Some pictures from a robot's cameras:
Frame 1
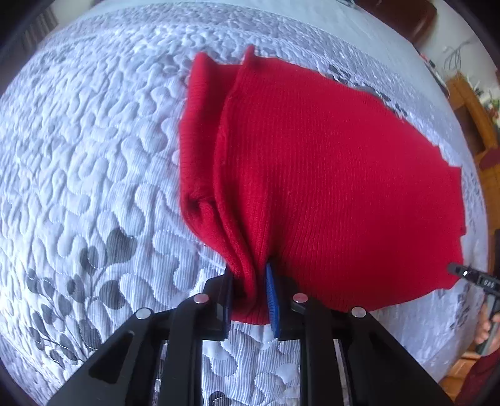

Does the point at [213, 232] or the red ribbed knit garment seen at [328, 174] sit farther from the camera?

The red ribbed knit garment seen at [328, 174]

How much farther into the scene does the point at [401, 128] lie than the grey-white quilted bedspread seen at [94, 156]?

About 8.3 cm

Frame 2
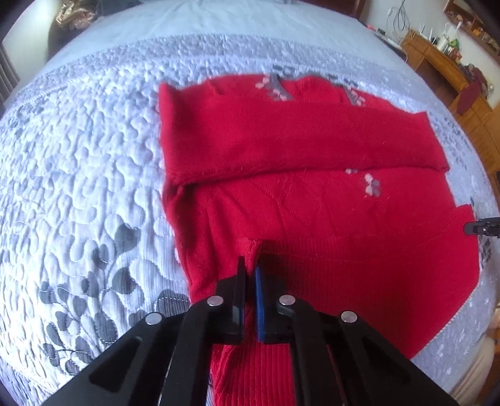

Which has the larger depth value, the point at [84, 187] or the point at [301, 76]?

The point at [301, 76]

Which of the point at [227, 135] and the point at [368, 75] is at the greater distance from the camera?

The point at [368, 75]

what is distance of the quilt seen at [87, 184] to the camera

About 15.4 cm

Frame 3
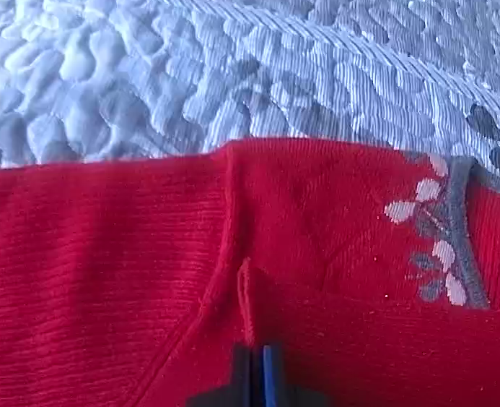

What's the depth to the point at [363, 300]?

About 16.2 cm

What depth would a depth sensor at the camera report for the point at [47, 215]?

About 16.4 cm

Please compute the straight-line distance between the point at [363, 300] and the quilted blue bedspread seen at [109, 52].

About 17.7 cm

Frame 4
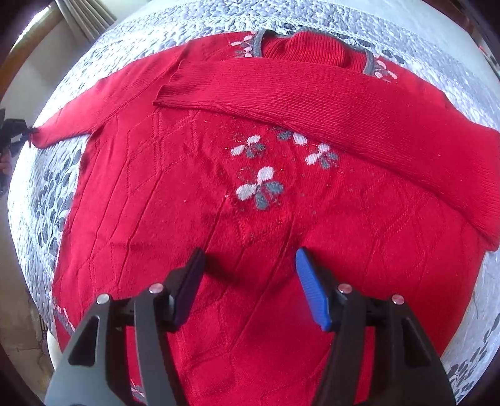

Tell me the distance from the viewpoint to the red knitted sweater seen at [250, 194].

About 13.0 cm

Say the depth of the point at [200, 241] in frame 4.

About 12.5 cm

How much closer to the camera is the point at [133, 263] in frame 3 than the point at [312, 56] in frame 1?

6.1 cm

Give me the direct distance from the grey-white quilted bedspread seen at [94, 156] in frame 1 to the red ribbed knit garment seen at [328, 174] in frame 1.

About 20.0 cm

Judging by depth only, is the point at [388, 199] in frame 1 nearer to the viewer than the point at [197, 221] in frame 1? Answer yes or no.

No

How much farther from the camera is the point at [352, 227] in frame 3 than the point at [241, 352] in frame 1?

7.1 cm

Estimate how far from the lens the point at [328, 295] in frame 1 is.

About 12.8 cm

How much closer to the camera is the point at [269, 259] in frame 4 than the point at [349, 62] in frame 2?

27.0 cm

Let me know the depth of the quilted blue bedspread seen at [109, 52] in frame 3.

About 22.0 cm

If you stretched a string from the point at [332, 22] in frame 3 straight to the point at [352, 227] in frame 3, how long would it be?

About 14.1 cm

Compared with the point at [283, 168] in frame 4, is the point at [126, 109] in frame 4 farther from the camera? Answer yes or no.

Yes

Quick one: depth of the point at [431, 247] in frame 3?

About 18.2 cm

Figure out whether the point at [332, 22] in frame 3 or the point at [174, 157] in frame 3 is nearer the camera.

The point at [174, 157] in frame 3

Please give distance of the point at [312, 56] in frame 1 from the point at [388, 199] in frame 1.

About 25.1 cm

